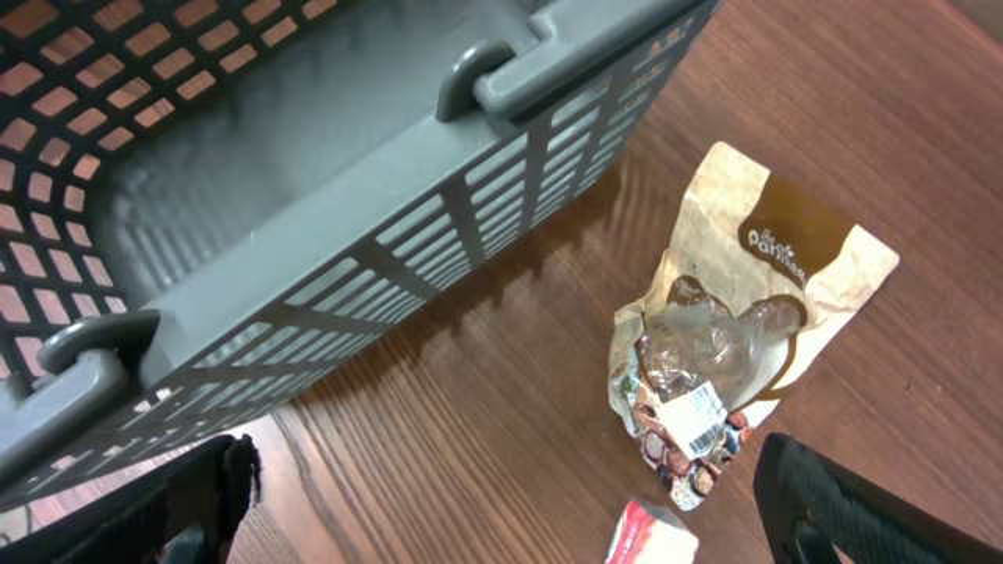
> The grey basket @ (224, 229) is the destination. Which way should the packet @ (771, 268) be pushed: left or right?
Left
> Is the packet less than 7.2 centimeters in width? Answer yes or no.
No
